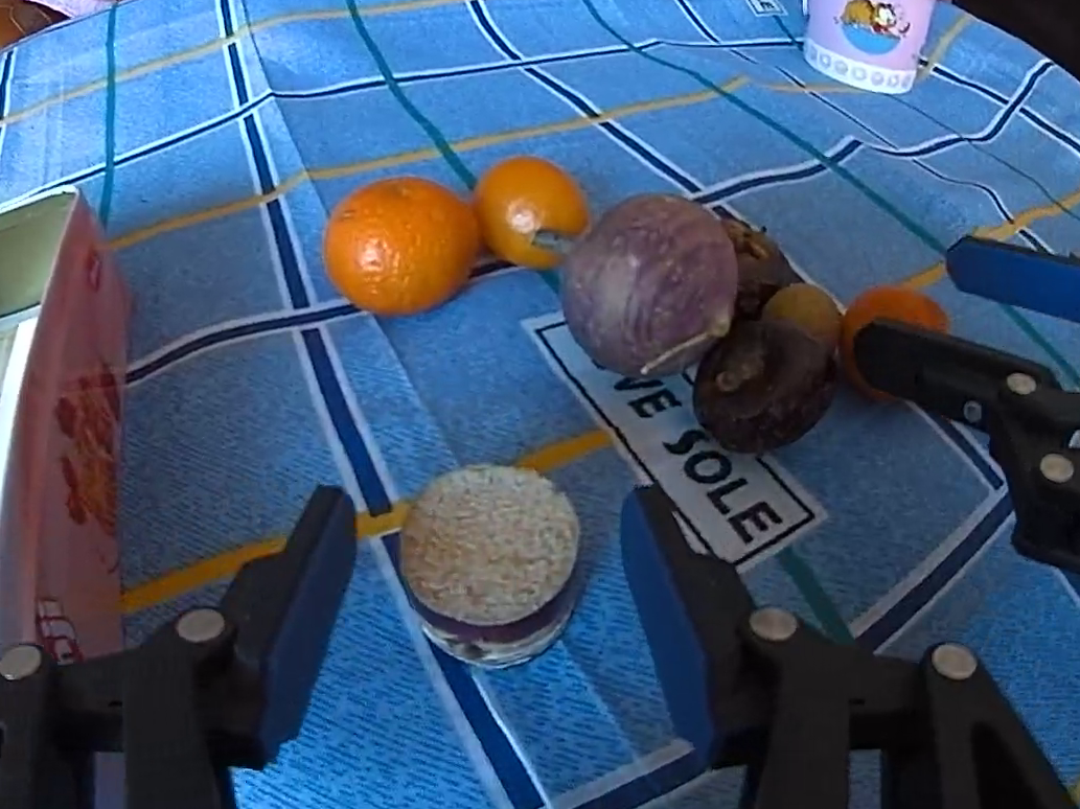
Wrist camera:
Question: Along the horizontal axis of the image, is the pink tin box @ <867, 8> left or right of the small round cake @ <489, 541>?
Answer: right

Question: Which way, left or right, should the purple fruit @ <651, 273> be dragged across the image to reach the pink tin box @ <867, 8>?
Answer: right

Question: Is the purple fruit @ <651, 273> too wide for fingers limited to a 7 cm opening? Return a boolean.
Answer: false

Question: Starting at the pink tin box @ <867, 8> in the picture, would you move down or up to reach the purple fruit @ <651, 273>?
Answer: down

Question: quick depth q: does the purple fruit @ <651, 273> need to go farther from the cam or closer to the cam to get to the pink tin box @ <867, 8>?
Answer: farther

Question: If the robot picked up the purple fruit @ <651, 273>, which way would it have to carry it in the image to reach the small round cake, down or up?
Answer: down

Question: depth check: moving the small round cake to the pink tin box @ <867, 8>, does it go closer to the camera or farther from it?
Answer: farther

